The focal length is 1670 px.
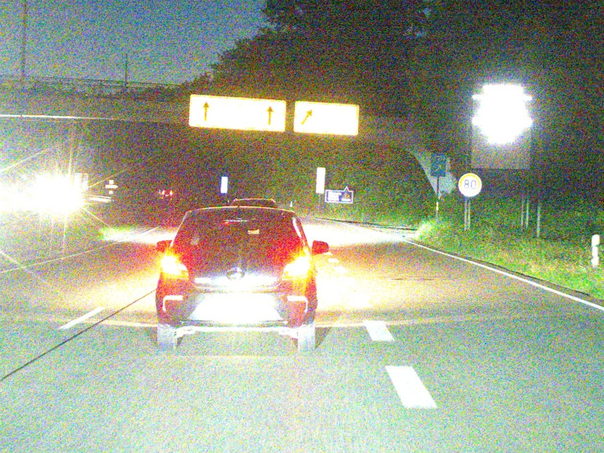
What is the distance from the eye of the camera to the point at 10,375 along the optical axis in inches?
596

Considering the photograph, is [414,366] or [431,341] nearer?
[414,366]

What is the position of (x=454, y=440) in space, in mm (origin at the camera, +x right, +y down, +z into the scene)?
(1020, 1420, 11185)

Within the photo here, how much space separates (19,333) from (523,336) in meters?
5.95

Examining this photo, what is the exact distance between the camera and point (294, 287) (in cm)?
1562

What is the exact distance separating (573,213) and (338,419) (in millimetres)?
40933

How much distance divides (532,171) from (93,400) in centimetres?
4242

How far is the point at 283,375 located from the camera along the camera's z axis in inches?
599

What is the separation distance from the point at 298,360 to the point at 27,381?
3048mm

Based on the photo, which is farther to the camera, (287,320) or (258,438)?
(287,320)

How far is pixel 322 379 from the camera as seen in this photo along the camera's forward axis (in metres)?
15.0

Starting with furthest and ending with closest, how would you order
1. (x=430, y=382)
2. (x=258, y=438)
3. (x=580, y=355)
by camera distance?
1. (x=580, y=355)
2. (x=430, y=382)
3. (x=258, y=438)

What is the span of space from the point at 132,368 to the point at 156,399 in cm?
253

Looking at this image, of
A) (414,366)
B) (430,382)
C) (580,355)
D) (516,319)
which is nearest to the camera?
(430,382)

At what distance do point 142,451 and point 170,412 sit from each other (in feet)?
6.44

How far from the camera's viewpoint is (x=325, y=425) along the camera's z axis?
11.8 m

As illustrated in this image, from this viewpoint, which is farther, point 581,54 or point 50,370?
point 581,54

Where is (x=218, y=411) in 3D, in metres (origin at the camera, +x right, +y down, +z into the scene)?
(-0.62, 1.37, 12.48)

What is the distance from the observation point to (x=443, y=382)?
14683mm

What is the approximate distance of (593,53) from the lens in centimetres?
3790

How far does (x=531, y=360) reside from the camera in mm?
16865

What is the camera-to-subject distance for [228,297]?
15515 millimetres

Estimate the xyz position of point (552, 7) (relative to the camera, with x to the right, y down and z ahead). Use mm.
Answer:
(6553, -5699, 43508)
